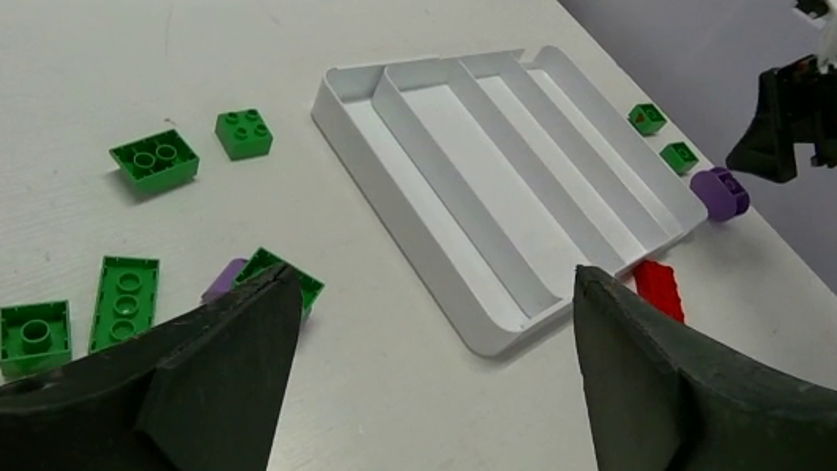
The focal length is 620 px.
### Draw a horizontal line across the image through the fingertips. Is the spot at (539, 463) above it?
No.

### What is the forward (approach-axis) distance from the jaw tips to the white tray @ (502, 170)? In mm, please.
Approx. 323 mm.

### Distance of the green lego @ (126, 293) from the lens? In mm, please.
Approx. 368 mm.

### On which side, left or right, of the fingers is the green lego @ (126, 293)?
Left.

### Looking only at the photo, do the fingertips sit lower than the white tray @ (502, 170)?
Yes.

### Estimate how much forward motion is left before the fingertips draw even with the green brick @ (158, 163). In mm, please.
Approx. 210 mm.

